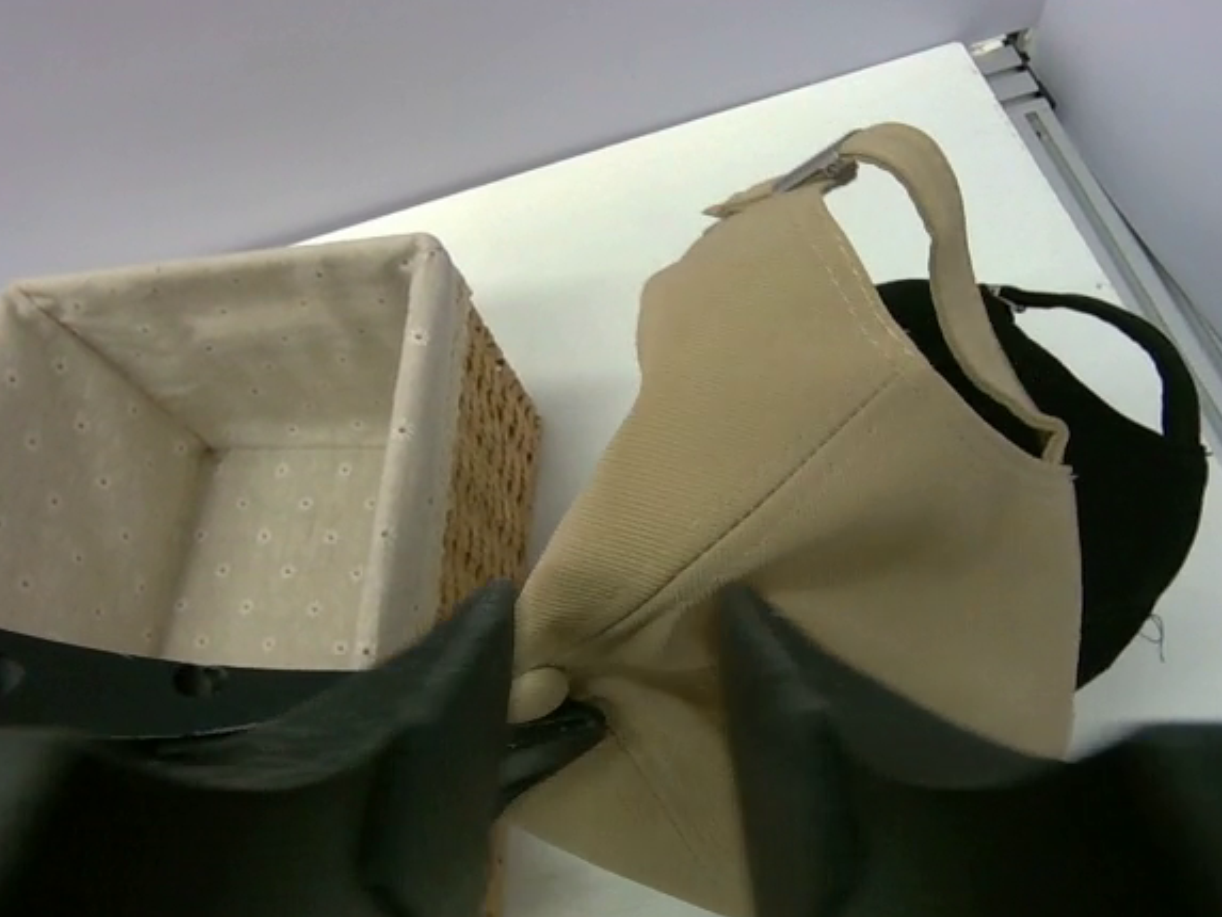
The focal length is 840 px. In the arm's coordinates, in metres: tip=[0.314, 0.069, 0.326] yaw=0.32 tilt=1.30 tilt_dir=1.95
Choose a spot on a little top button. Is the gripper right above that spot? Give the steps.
Little top button: at (540, 692)
Spot straight below the gripper: (615, 604)
Error right in the image ≈ -0.020 m
Error up in the image ≈ -0.012 m
Image right, in the arm's axes = (cos(yaw), sin(yaw)) = (cos(0.32), sin(0.32)) = (0.949, 0.315)
Image up, in the arm's axes = (-sin(yaw), cos(yaw)) = (-0.315, 0.949)
Move = error right × image right + error up × image up = -0.020 × (0.949, 0.315) + (-0.012) × (-0.315, 0.949) = (-0.015, -0.018) m
New position = tip + move = (0.314, 0.069) + (-0.015, -0.018) = (0.299, 0.051) m
Length of the move = √((-0.015)² + (-0.018)²) = 0.023 m
Lined up (within 0.02 m)? 0.023 ≥ 0.02, so no
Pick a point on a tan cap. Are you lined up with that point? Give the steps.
Tan cap: at (796, 457)
Spot straight below the gripper: (615, 604)
Error right in the image ≈ 0.036 m
Error up in the image ≈ 0.022 m
Image right, in the arm's axes = (cos(yaw), sin(yaw)) = (cos(0.32), sin(0.32)) = (0.949, 0.315)
Image up, in the arm's axes = (-sin(yaw), cos(yaw)) = (-0.315, 0.949)
Move = error right × image right + error up × image up = 0.036 × (0.949, 0.315) + 0.022 × (-0.315, 0.949) = (0.027, 0.032) m
New position = tip + move = (0.314, 0.069) + (0.027, 0.032) = (0.341, 0.101) m
Length of the move = √(0.027² + 0.032²) = 0.042 m
Lined up (within 0.02 m)? 0.042 ≥ 0.02, so no
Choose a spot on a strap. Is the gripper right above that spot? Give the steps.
Strap: at (1180, 387)
Spot straight below the gripper: (615, 604)
Error right in the image ≈ 0.160 m
Error up in the image ≈ 0.091 m
Image right, in the arm's axes = (cos(yaw), sin(yaw)) = (cos(0.32), sin(0.32)) = (0.949, 0.315)
Image up, in the arm's axes = (-sin(yaw), cos(yaw)) = (-0.315, 0.949)
Move = error right × image right + error up × image up = 0.160 × (0.949, 0.315) + 0.091 × (-0.315, 0.949) = (0.123, 0.137) m
New position = tip + move = (0.314, 0.069) + (0.123, 0.137) = (0.437, 0.206) m
Length of the move = √(0.123² + 0.137²) = 0.184 m
Lined up (within 0.02 m)? 0.184 ≥ 0.02, so no
